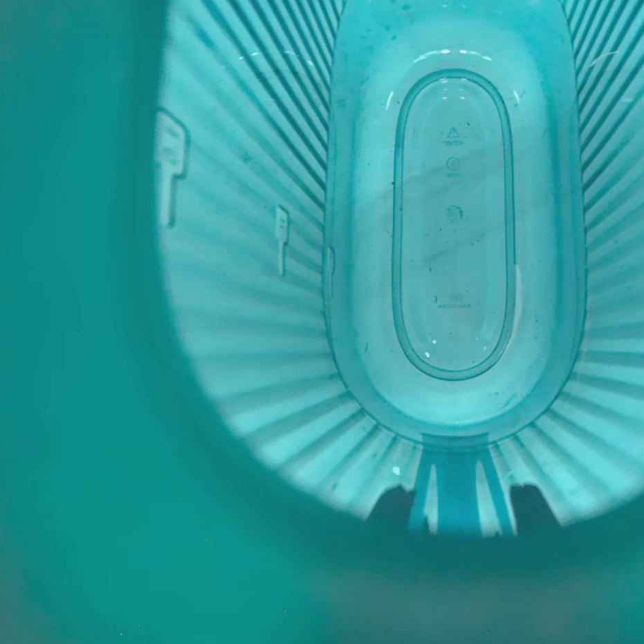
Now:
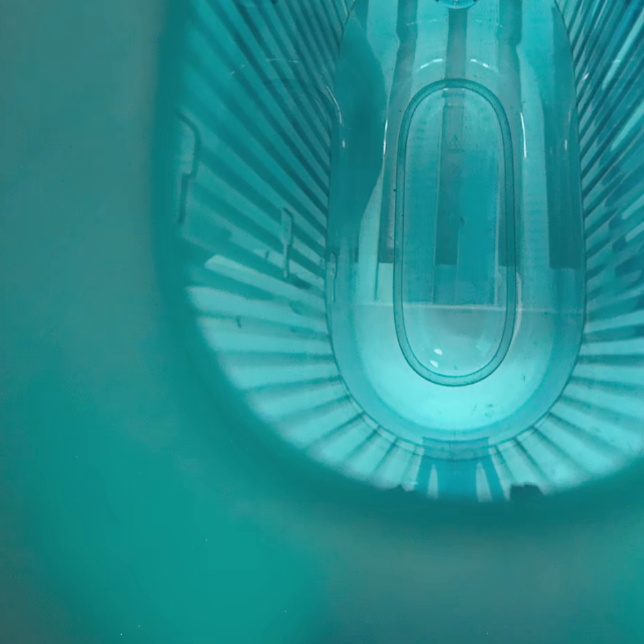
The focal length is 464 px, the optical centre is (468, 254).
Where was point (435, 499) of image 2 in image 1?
moved
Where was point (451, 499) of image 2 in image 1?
moved
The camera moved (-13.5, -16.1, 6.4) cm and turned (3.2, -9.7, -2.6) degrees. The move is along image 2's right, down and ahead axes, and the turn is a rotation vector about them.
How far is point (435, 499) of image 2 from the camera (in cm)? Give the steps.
Same point in image 1: it moved, so can't triangulate
Depth by eye ~ 8.9 cm
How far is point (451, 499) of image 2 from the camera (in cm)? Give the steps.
Same point in image 1: it moved, so can't triangulate
Depth by eye ~ 9.0 cm
